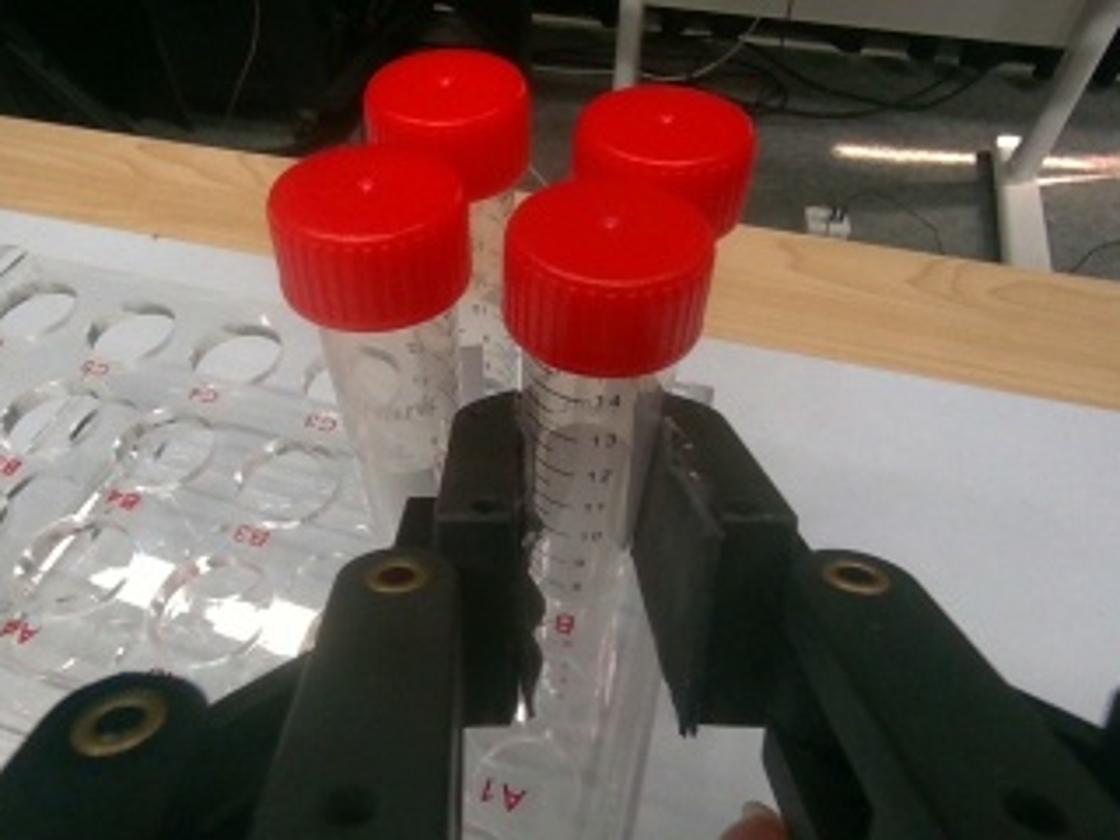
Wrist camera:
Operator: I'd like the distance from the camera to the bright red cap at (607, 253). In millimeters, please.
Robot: It's about 59 mm away.
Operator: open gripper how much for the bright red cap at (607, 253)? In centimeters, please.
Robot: I'd say 1.6 cm.
